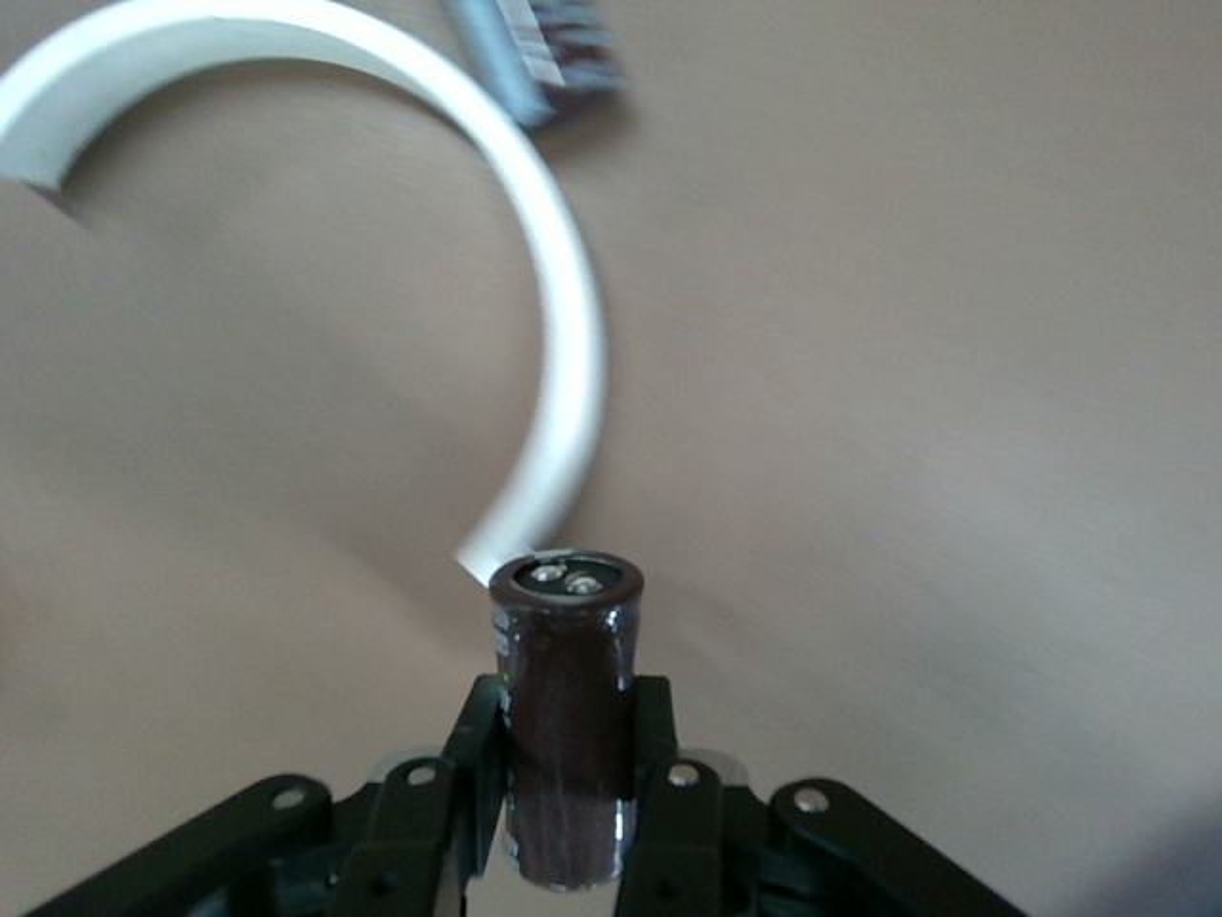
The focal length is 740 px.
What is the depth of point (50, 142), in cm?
18.3
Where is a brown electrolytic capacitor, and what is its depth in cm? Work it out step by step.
Position in the image: (566, 606)
Endpoints: (505, 720), (631, 720)
Apparent size = 631 − 505 = 126 px
Actual size ≈ 2.4 cm
Depth = focal length × actual size / apparent size = 740 × 2.4 / 126 = 14.1 cm
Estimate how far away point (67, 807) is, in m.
0.230
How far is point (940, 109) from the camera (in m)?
0.184
